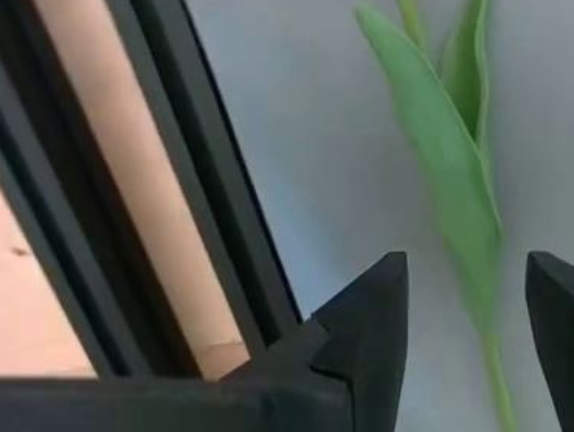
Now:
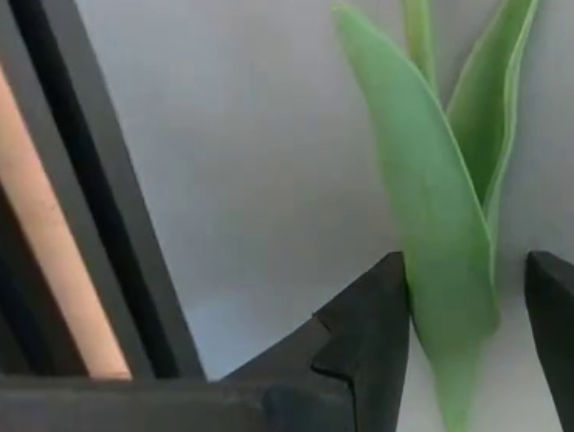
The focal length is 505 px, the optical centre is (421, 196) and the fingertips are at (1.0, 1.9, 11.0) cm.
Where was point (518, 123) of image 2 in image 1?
[487, 83]
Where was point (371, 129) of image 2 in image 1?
[391, 96]
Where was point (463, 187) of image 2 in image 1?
[458, 129]
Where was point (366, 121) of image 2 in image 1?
[388, 92]
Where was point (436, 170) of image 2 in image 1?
[436, 121]
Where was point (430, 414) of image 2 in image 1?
[463, 334]
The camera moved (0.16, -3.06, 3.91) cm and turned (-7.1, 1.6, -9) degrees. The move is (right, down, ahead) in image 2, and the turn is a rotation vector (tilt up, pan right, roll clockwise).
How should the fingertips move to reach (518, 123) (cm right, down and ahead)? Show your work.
Match in image 1: (487, 83)
Lens distortion: small
With the camera's turn undone = (487, 83) rotated by (7.1, -1.6, 9) degrees = (497, 27)
Disparity in y = 27 - 123 = -96 px
Pixels from centre = 27 - 196 = -169 px
Depth = (focal length × move down - pixels from centre × move ahead) / disparity = (505 × (-3.06) - (-169) × 3.91) / (-96) = (-1545.3 - (-660.79)) / (-96) = -884.51 / (-96) = 9.2 cm
Right of the camera = (x - centre x) × depth / focal length = (518 - 421) × 9.2 / 505 = 1.8 cm
Down from the camera = (y - centre y) × depth / focal length = (123 - 196) × 9.2 / 505 = -1.3 cm
Offset = (right, down, depth) - fingertips = (1.8, -1.3, 9.2) - (1.0, 1.9, 11.0) = (0.8, -3.2, -1.8) cm
If I closed now, would that point be between the fingertips? no
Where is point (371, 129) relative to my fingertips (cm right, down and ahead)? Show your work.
Match in image 1: (391, 96)
Lens distortion: small
With the camera's turn undone = (391, 96) rotated by (7.1, -1.6, 9) degrees = (397, 24)
Disparity in y = 24 - 129 = -105 px
Pixels from centre = 24 - 196 = -172 px
Depth = (focal length × move down - pixels from centre × move ahead) / disparity = (505 × (-3.06) - (-172) × 3.91) / (-105) = (-1545.3 - (-672.52)) / (-105) = -872.78 / (-105) = 8.3 cm
Right of the camera = (x - centre x) × depth / focal length = (371 - 421) × 8.3 / 505 = -0.8 cm
Down from the camera = (y - centre y) × depth / focal length = (129 - 196) × 8.3 / 505 = -1.1 cm
Offset = (right, down, depth) - fingertips = (-0.8, -1.1, 8.3) - (1.0, 1.9, 11.0) = (-1.8, -3.0, -2.7) cm
If I closed now, would that point be between the fingertips? no
